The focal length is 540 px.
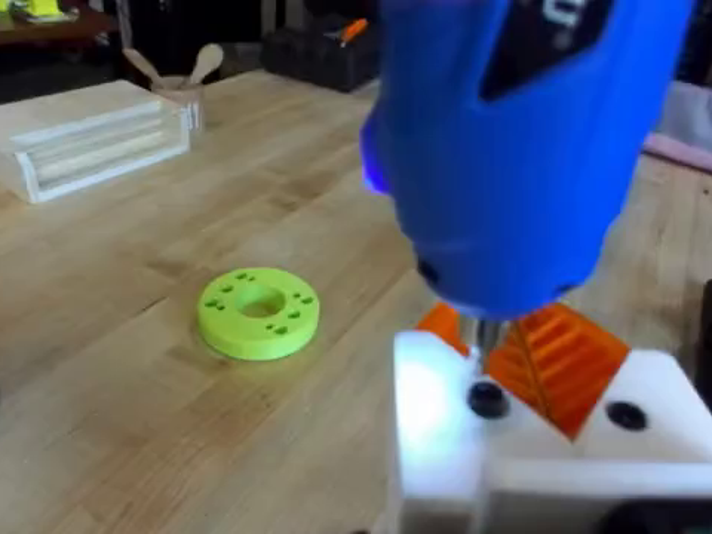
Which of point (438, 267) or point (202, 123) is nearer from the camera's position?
point (438, 267)

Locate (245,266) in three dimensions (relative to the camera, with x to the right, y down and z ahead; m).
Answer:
(-0.098, -0.001, 0.480)

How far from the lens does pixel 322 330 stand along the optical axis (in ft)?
1.390

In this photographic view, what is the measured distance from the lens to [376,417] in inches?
14.18

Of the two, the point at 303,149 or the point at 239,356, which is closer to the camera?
the point at 239,356

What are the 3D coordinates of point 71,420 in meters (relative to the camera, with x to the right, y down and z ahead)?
(-0.175, 0.095, 0.336)

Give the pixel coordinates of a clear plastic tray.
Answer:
(82,137)

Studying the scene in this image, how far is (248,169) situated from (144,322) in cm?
27.1

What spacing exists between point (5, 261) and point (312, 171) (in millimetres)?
325

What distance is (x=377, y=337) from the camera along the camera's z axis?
1.384ft

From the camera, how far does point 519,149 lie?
0.088 m

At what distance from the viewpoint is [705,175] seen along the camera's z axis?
76.7cm

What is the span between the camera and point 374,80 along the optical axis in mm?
932

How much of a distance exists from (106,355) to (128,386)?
3.6cm

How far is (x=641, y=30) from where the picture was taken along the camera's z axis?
0.081 metres

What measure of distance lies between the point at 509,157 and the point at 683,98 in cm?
96.8

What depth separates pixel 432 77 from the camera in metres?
0.088

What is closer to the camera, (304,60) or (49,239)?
(49,239)
